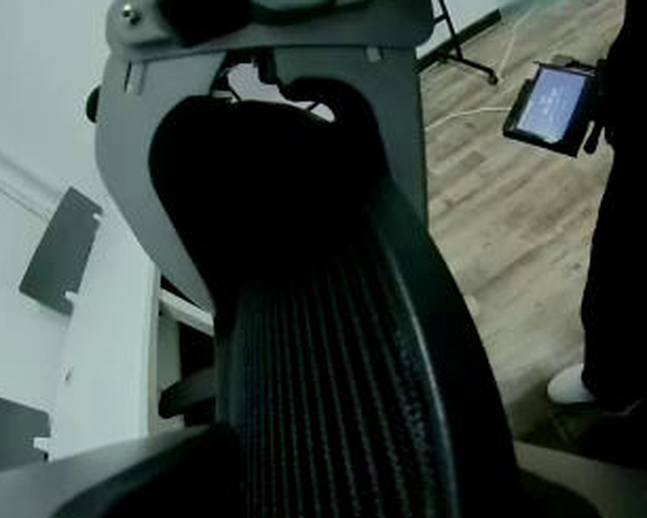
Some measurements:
Depth comparison of pixel (100, 64) and pixel (70, 343): the farther is pixel (100, 64).
Depth-wise, of pixel (100, 256) and pixel (140, 411), the nearer is pixel (140, 411).
As for pixel (83, 26) and pixel (550, 278), the farther away is pixel (83, 26).
The distance separating pixel (550, 278) and pixel (100, 64) is roughly 7.6 ft.
Straight-line distance, pixel (100, 256) to pixel (83, 26): 4.0 ft.
